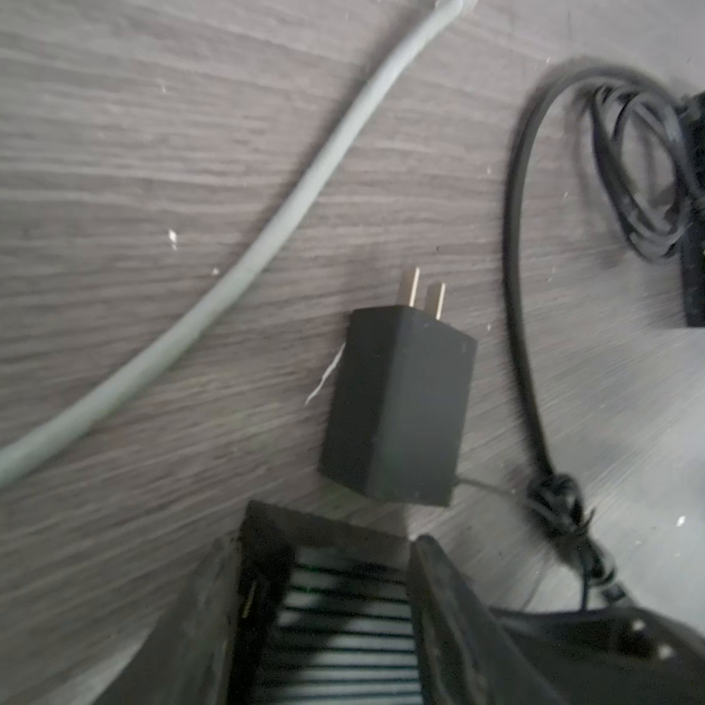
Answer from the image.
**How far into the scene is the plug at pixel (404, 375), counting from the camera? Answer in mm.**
109 millimetres.

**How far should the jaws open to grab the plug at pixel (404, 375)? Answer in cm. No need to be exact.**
4 centimetres.

